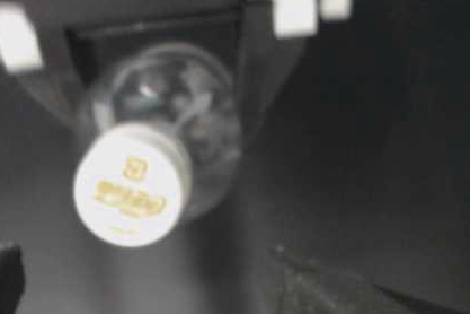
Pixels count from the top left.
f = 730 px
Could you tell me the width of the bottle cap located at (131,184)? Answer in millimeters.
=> ~33 mm
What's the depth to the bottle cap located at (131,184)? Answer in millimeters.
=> ~208 mm
